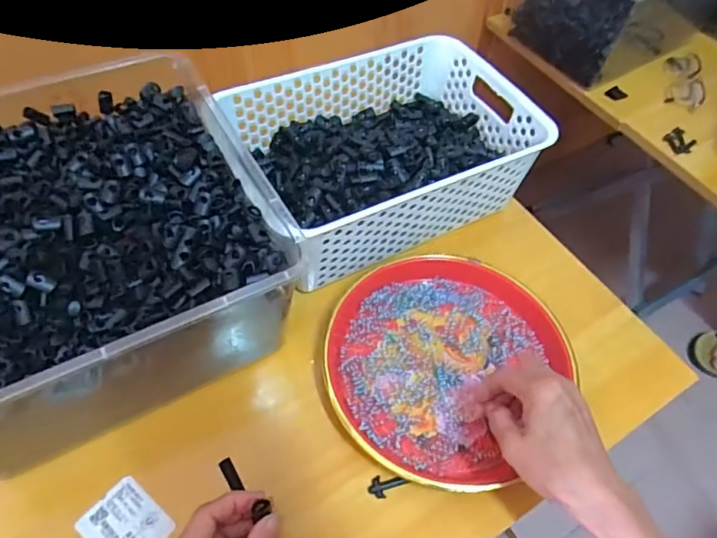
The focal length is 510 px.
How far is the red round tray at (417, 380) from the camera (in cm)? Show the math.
Edges: (323, 372), (578, 372)
True span ≈ 23.2 cm
Span in pixels = 578 - 323 = 255 px
Distance from the camera = focal length × true span / span in pixels = 510 × 23.2 / 255 = 46.4 cm
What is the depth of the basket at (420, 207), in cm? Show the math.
Edges: (272, 204), (527, 95)
True span ≈ 29.7 cm
Span in pixels = √((527 - 272)² + (204 - 95)²) = 277 px
Distance from the camera = focal length × true span / span in pixels = 510 × 29.7 / 277 = 54.7 cm
